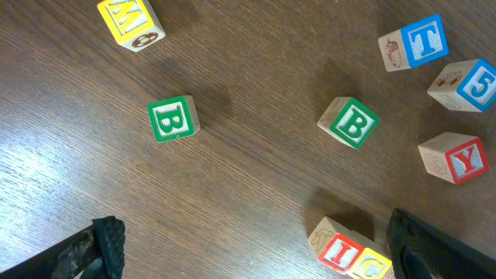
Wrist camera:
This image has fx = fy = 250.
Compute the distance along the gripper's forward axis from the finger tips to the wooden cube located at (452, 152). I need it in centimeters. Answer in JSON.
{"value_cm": 10.4}

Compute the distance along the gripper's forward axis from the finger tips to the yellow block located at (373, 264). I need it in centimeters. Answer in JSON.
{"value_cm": 7.4}

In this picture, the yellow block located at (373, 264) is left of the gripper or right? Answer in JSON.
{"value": "right"}

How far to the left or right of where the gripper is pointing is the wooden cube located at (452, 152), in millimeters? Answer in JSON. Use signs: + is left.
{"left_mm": -164}

